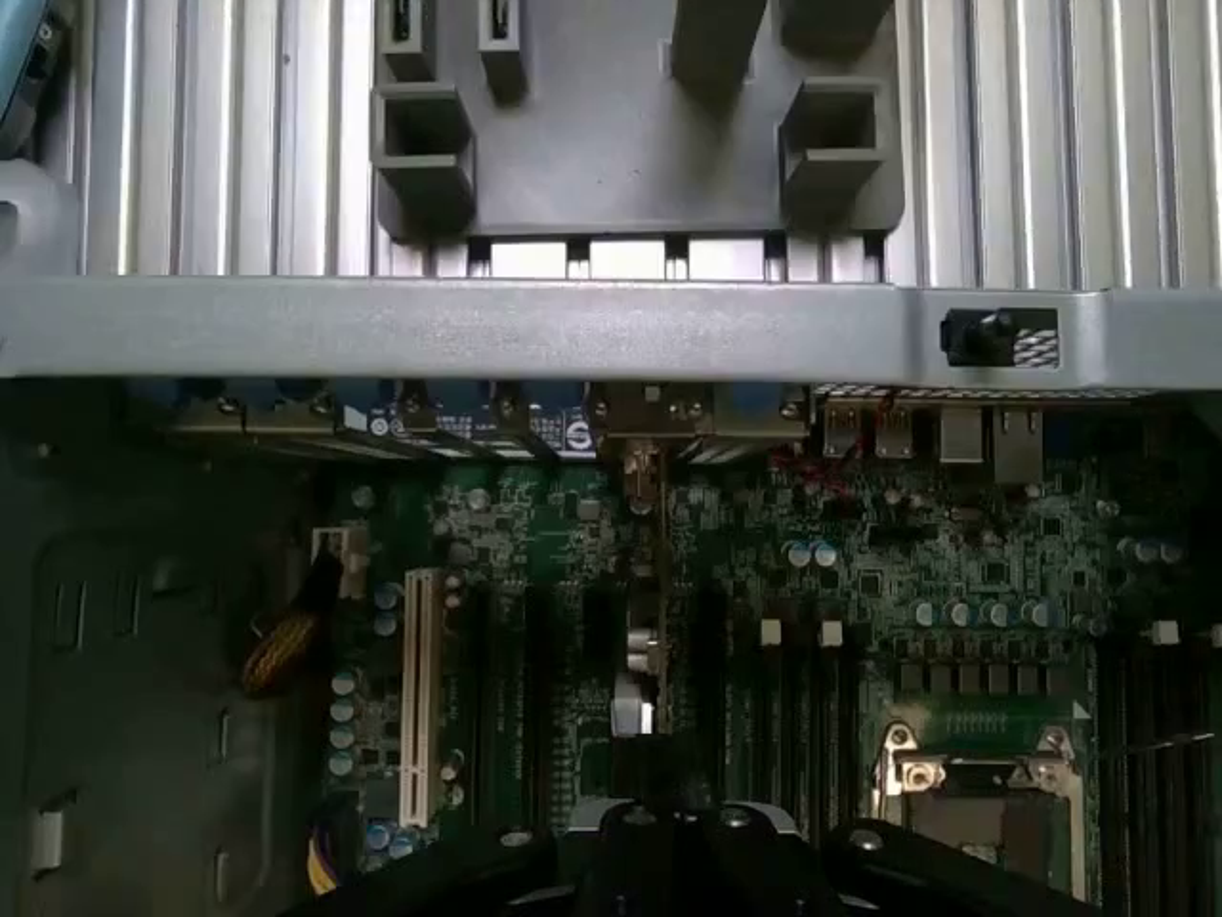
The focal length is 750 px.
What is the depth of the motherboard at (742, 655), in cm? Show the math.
True size ≈ 31.1 cm
Opposite edges: (333, 655), (1205, 655)
Size in the image = 1205 − 333 = 872 px
Distance from the camera = focal length × true size / size in the image = 750 × 31.1 / 872 = 26.7 cm
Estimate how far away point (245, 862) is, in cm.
22.1
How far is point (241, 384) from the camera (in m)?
0.15
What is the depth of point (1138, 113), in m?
0.31
